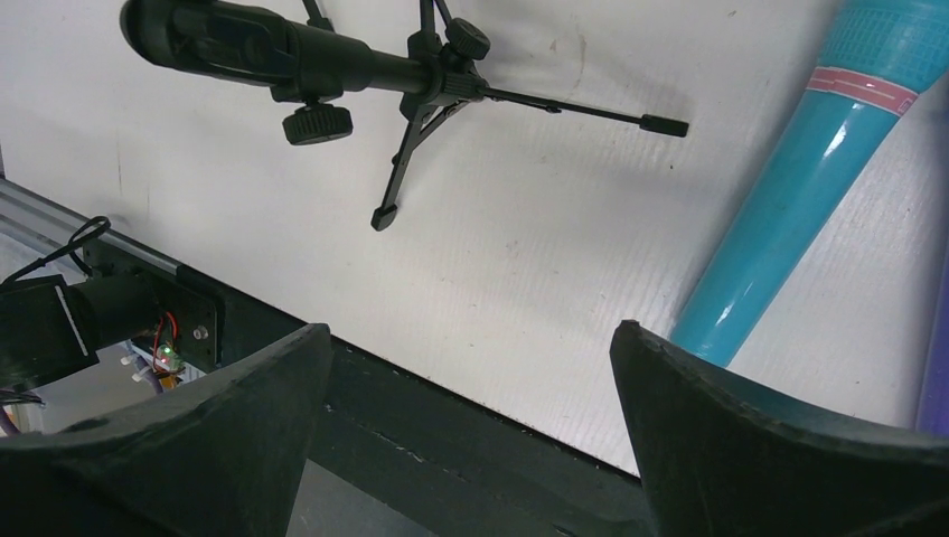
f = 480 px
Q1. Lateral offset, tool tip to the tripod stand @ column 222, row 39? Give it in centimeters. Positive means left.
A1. 5.7

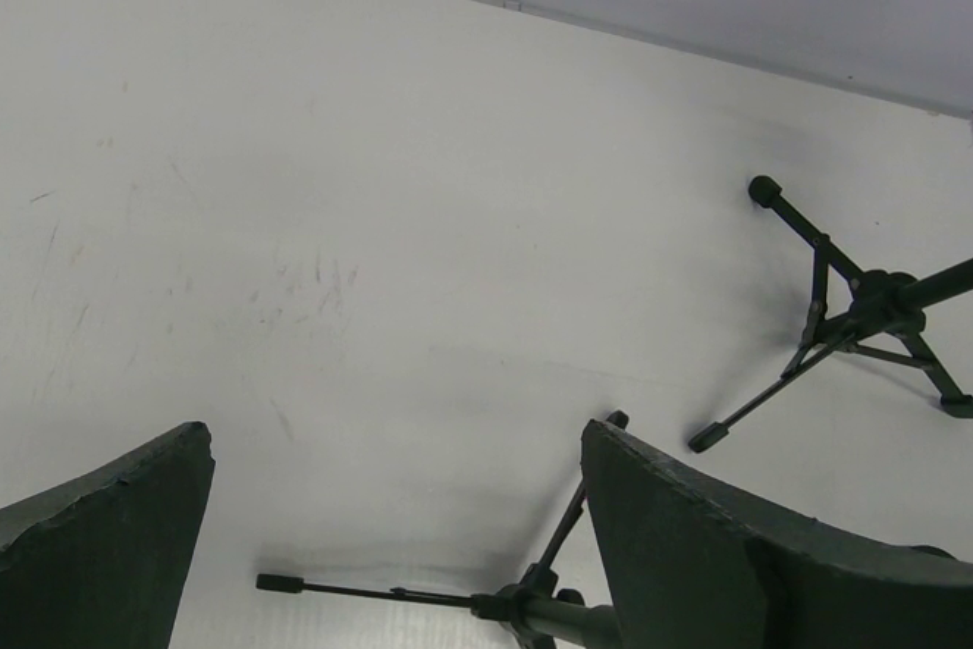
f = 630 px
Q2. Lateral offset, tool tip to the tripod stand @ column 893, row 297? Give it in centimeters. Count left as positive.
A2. -25.9

